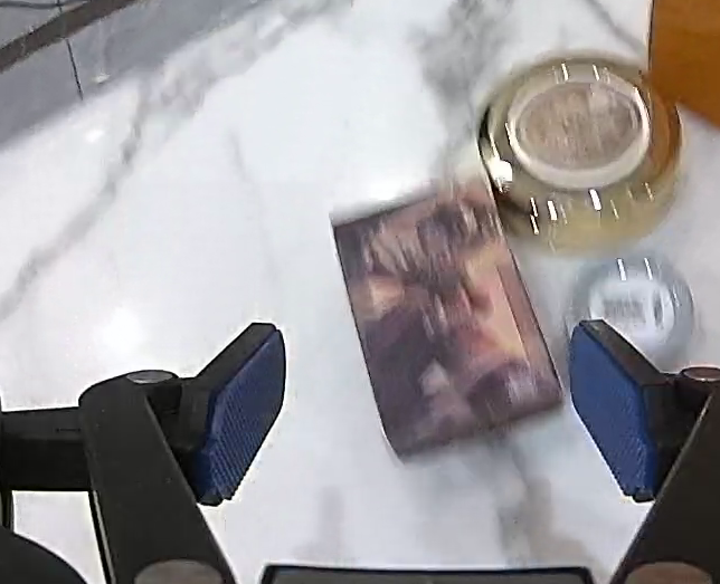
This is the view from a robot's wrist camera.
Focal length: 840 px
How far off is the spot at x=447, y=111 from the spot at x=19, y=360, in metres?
Estimated: 0.204 m.
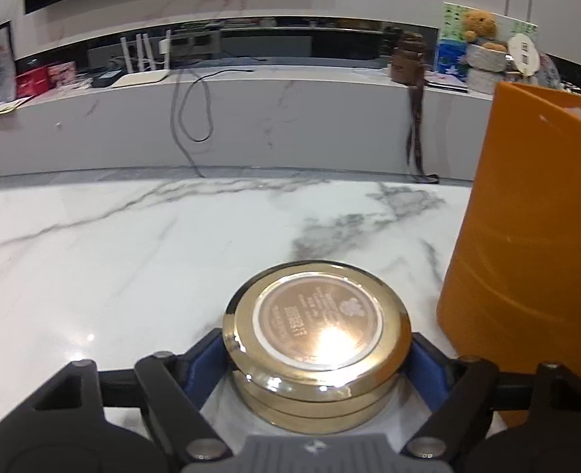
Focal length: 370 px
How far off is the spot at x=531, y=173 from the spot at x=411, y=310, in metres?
Estimated: 0.101 m.
